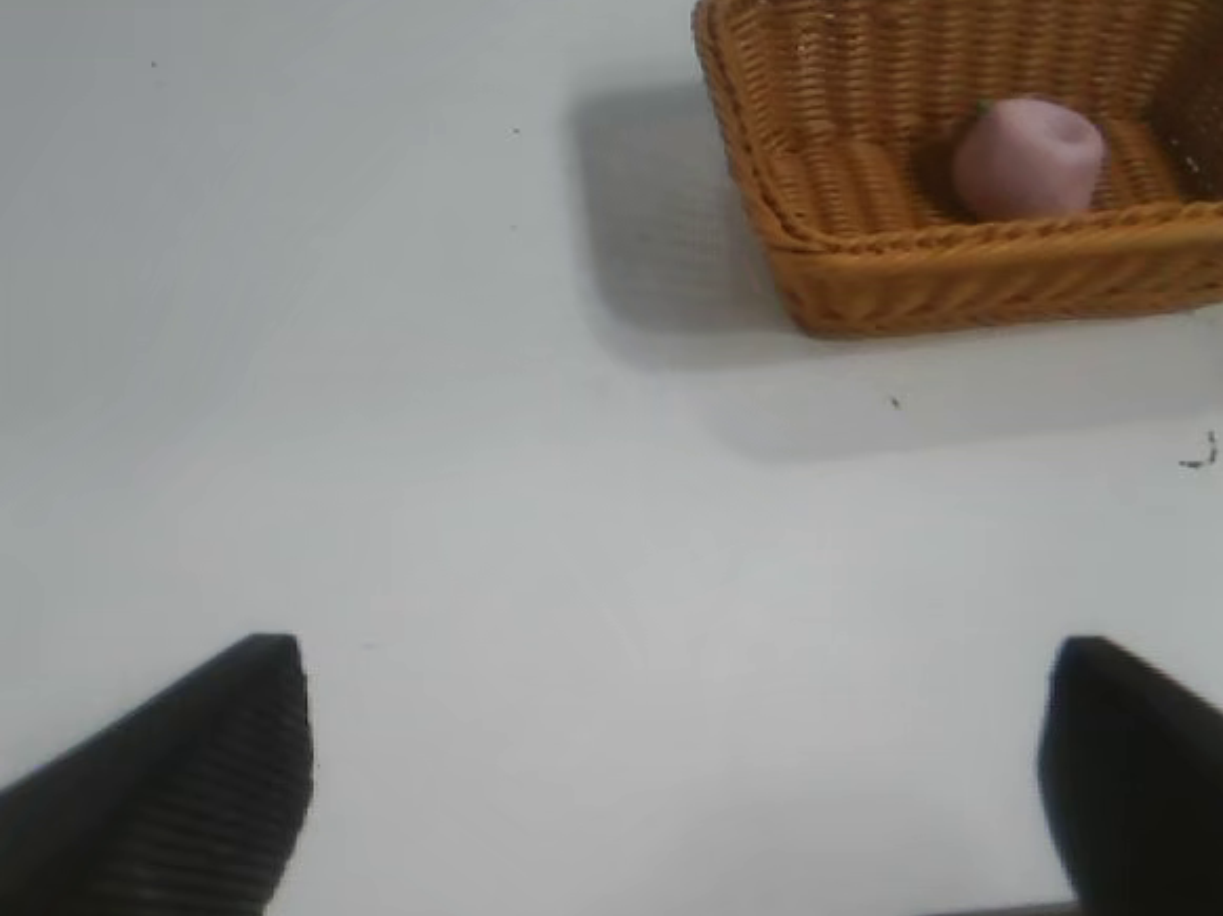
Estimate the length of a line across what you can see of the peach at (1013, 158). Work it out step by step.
True size ≈ 6.3 cm
Edges: (952, 158), (1106, 158)
Size in the image = 1106 - 952 = 154 px
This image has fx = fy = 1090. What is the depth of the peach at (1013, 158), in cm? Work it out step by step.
Depth = focal length * true size / size in the image = 1090 * 6.3 / 154 = 44.6 cm
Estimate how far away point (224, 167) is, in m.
0.489
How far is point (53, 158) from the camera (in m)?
0.489
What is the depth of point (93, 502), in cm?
38.9
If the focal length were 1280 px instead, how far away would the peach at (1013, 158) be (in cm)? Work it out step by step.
Depth = focal length * true size / size in the image = 1280 * 6.3 / 154 = 52.4 cm
